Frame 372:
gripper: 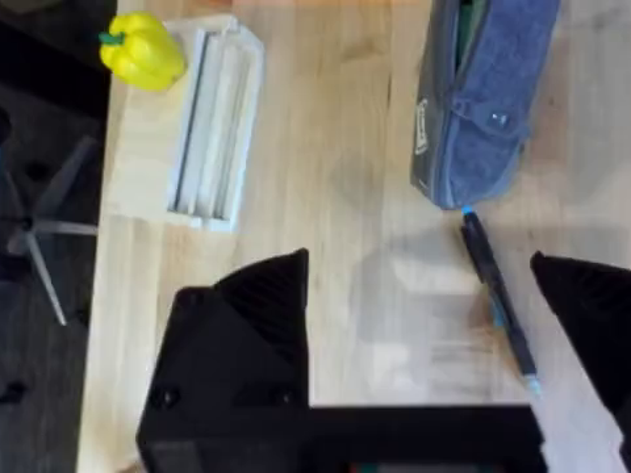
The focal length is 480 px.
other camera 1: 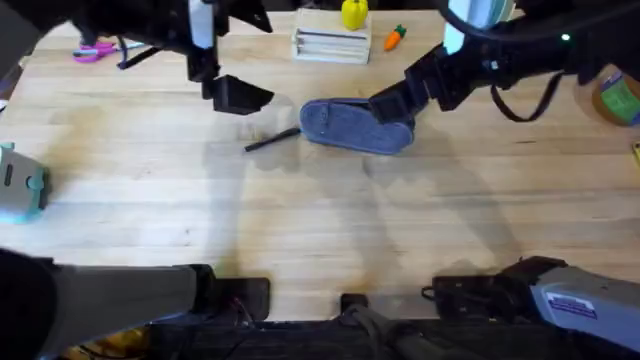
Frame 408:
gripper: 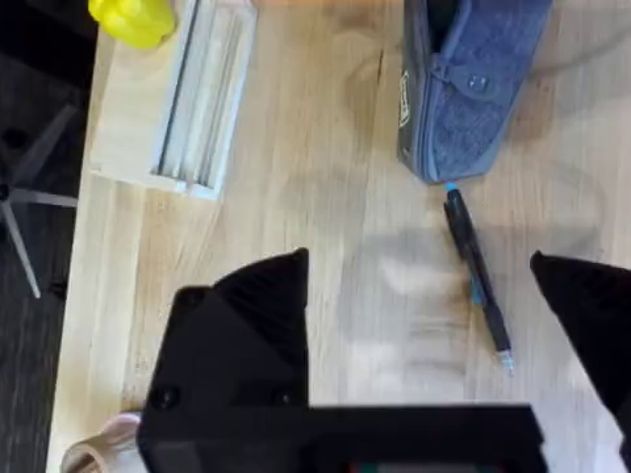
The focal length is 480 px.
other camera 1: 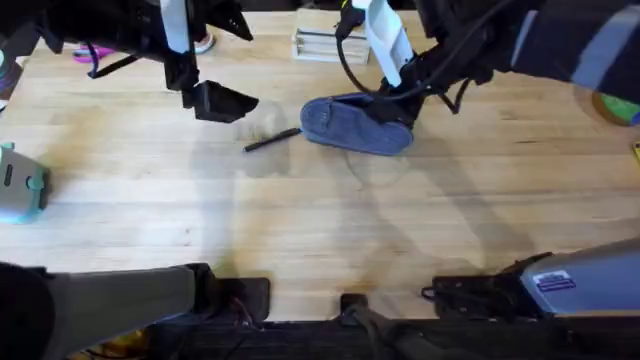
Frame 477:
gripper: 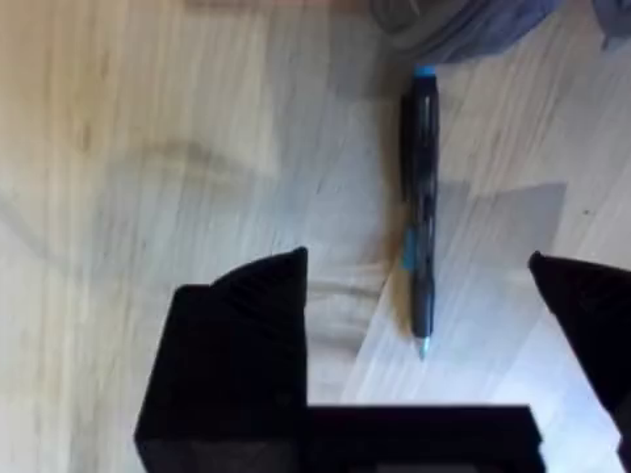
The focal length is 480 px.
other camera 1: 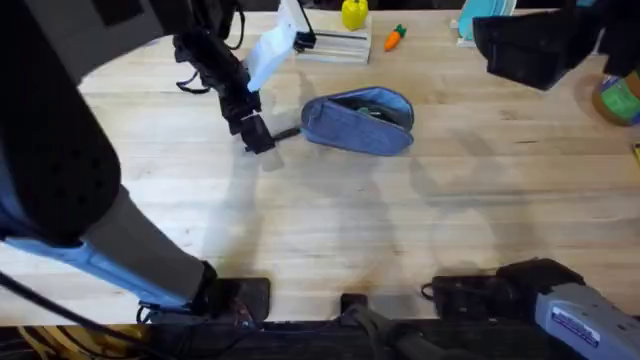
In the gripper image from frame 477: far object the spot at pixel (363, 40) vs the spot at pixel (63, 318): the spot at pixel (63, 318)
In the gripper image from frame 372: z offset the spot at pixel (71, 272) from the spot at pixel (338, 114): 120.4 cm
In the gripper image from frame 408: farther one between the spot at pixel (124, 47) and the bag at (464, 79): the spot at pixel (124, 47)
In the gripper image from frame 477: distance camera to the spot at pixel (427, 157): 21.2 cm
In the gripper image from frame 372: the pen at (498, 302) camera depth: 36.6 cm
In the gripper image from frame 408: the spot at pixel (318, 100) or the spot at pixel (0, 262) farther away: the spot at pixel (0, 262)
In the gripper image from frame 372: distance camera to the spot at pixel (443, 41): 30.8 cm
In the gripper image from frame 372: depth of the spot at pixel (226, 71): 44.3 cm
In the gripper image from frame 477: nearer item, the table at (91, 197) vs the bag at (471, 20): the bag
